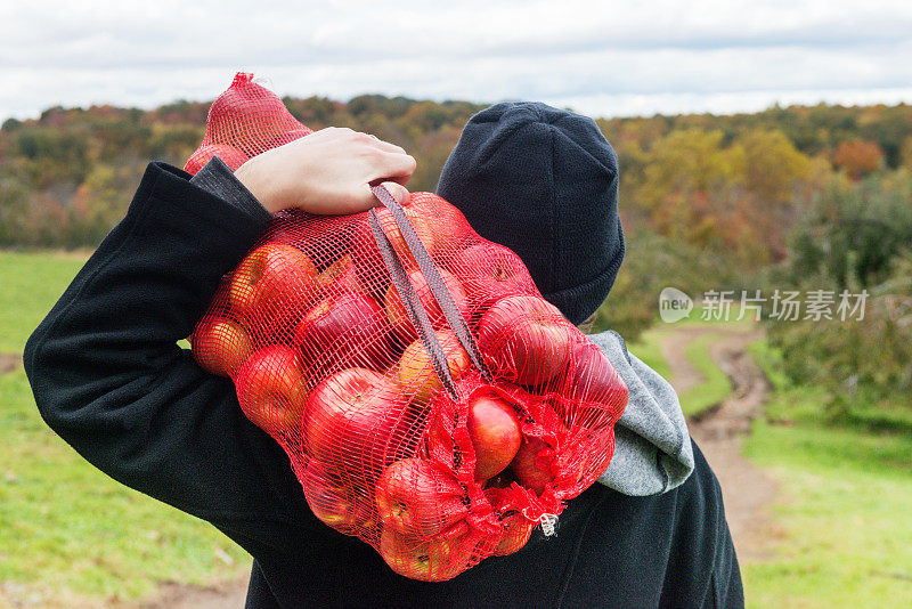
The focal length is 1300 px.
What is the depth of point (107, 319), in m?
1.12
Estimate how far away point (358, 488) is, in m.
1.07
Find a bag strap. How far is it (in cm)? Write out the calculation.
Pixel: (432, 279)
Edge pixels: (380, 186), (489, 380)
Apparent size = √((489 - 380)² + (380 - 186)²) = 223 px
True size ≈ 18.7 cm
Distance = focal length · true size / apparent size = 1300 · 18.7 / 223 = 109.0 cm
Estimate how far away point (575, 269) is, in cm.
126.7
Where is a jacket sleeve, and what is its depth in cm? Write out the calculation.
Pixel: (144, 365)
Edge pixels: (147, 170), (192, 512)
Apparent size = √((192 - 147)² + (512 - 170)²) = 345 px
True size ≈ 30.2 cm
Distance = focal length · true size / apparent size = 1300 · 30.2 / 345 = 113.8 cm
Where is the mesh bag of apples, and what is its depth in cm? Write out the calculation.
Pixel: (405, 368)
Edge pixels: (200, 149), (552, 529)
Apparent size = √((552 - 200)² + (529 - 149)²) = 518 px
True size ≈ 43.5 cm
Distance = focal length · true size / apparent size = 1300 · 43.5 / 518 = 109.2 cm
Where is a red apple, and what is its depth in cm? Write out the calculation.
Pixel: (355, 421)
Edge pixels: (334, 467), (376, 373)
Apparent size = √((376 - 334)² + (467 - 373)²) = 103 px
True size ≈ 8.3 cm
Distance = focal length · true size / apparent size = 1300 · 8.3 / 103 = 104.8 cm
